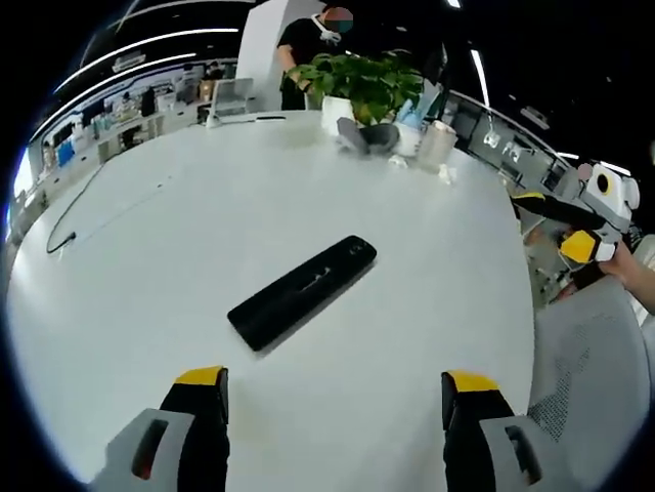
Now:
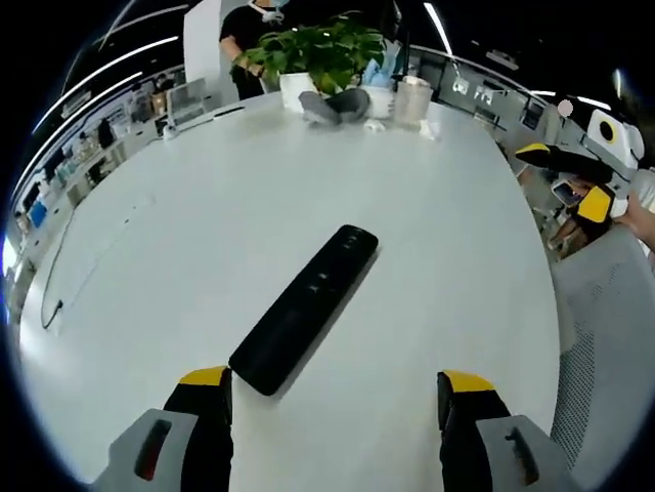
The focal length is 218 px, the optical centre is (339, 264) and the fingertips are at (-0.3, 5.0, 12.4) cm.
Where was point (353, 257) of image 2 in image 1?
[354, 262]
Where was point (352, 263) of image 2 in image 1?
[351, 267]
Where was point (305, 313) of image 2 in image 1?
[303, 292]
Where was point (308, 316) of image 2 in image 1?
[305, 295]
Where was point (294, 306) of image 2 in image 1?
[294, 286]
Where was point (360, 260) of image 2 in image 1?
[358, 266]
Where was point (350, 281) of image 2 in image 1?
[345, 280]
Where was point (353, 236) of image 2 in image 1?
[358, 246]
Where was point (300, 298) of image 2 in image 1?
[302, 280]
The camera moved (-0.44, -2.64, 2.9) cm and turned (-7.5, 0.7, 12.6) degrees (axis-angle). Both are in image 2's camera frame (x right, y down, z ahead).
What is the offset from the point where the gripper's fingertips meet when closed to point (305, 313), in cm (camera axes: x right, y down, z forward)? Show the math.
In image 1: (303, 292)
Lens distortion: small
Corrected for the turn = (303, 292) rotated by (7.5, -0.7, -12.6) degrees = (304, 271)
Shift in y = 271 - 313 = -42 px
Pixels from centre = 271 - 264 = 7 px
Depth = (focal length * move down - pixels from centre * move ahead) / shift = (218 * (-2.64) - 7 * 2.9) / (-42) = (-575.52 - 20.3) / (-42) = -595.82 / (-42) = 14.2 cm
Right of the camera = (x - centre x) * depth / focal length = (305 - 339) * 14.2 / 218 = -2.2 cm
Down from the camera = (y - centre y) * depth / focal length = (313 - 264) * 14.2 / 218 = 3.2 cm
From the fingertips = (right, down, depth) - fingertips = (-2.2, 3.2, 14.2) - (-0.3, 5.0, 12.4) = (-1.9, -1.8, 1.8) cm
If I closed now, would that point be between the fingertips? no
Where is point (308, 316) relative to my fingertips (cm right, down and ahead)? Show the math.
In image 1: (305, 295)
Lens distortion: small
Corrected for the turn = (305, 295) rotated by (7.5, -0.7, -12.6) degrees = (307, 273)
Shift in y = 273 - 316 = -43 px
Pixels from centre = 273 - 264 = 9 px
Depth = (focal length * move down - pixels from centre * move ahead) / shift = (218 * (-2.64) - 9 * 2.9) / (-43) = (-575.52 - 26.1) / (-43) = -601.62 / (-43) = 14.0 cm
Right of the camera = (x - centre x) * depth / focal length = (308 - 339) * 14.0 / 218 = -2.0 cm
Down from the camera = (y - centre y) * depth / focal length = (316 - 264) * 14.0 / 218 = 3.3 cm
From the fingertips = (right, down, depth) - fingertips = (-2.0, 3.3, 14.0) - (-0.3, 5.0, 12.4) = (-1.7, -1.7, 1.6) cm
If I closed now, would that point be between the fingertips? no
